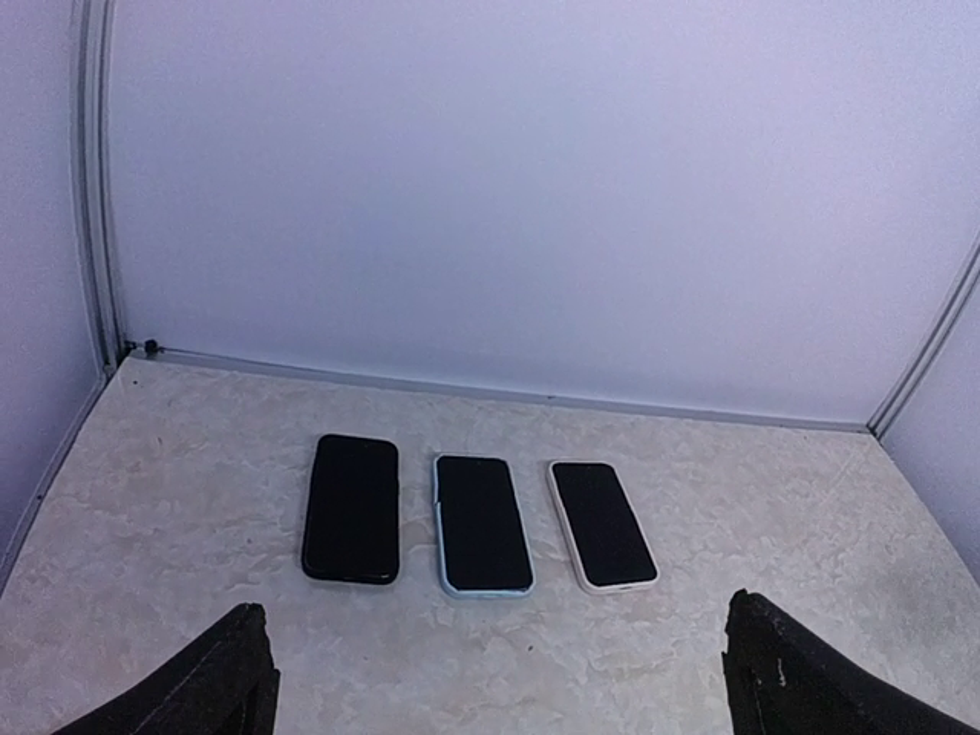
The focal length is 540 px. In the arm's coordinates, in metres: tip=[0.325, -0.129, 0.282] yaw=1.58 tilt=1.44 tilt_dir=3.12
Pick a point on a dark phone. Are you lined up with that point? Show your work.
Dark phone: pixel (484, 544)
Spot straight below the gripper: below the image
Error right in the image ≈ 0.058 m
Error up in the image ≈ 0.227 m
Image right, in the arm's axes = (cos(yaw), sin(yaw)) = (cos(1.58), sin(1.58)) = (-0.009, 1.000)
Image up, in the arm's axes = (-sin(yaw), cos(yaw)) = (-1.000, -0.009)
Move = error right · image right + error up · image up = 0.058 · (-0.009, 1.000) + 0.227 · (-1.000, -0.009) = (-0.228, 0.056) m
Target = tip + move = (0.325, -0.129) + (-0.228, 0.056) = (0.097, -0.073) m
Length of the move = √((-0.228)² + 0.056²) = 0.235 m
Lined up (within 0.02 m)? 0.235 ≥ 0.02, so no
